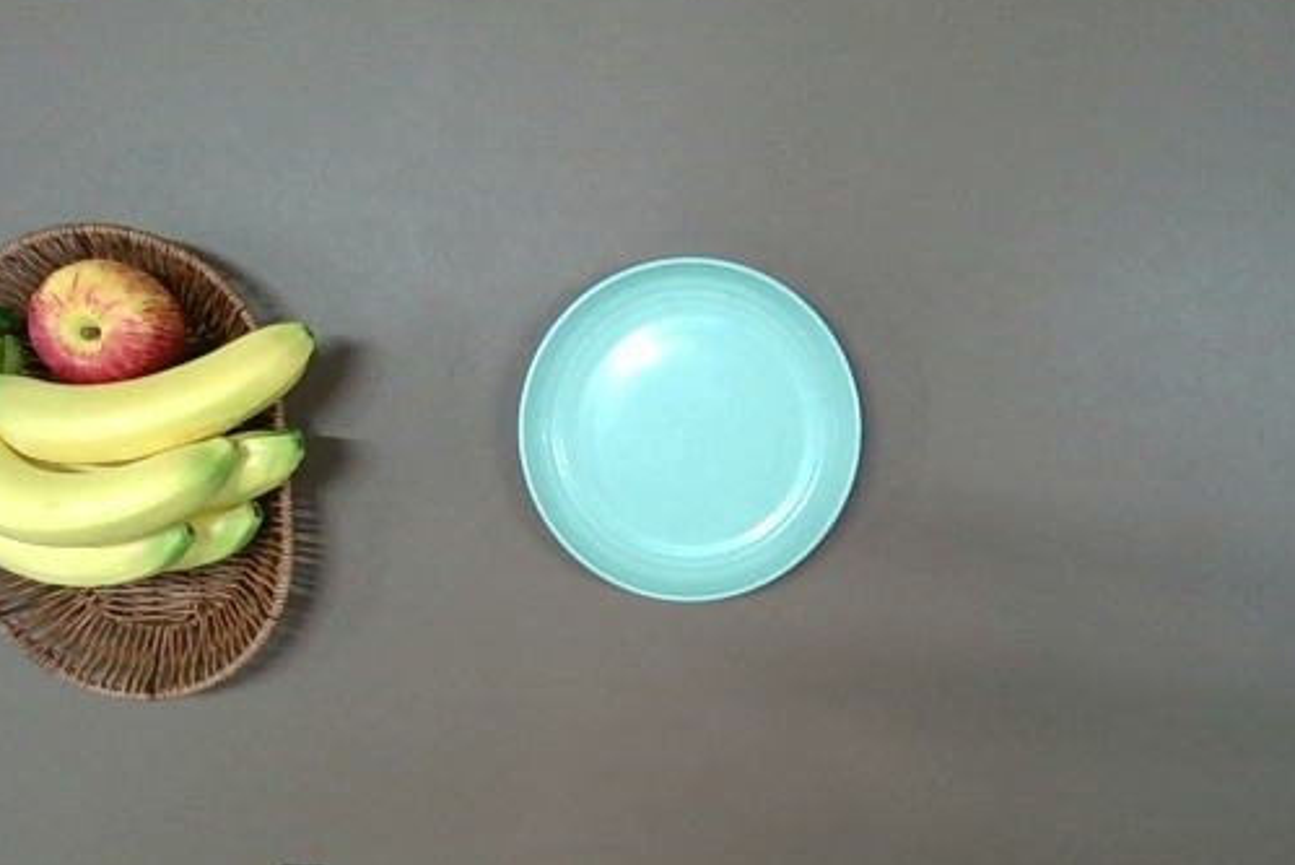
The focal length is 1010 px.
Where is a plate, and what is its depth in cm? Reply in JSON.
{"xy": [691, 406], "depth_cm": 59.7}
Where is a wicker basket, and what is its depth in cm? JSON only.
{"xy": [167, 635], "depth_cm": 62.6}
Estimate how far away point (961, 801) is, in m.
0.641
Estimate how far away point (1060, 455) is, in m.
0.603
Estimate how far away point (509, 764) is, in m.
0.646
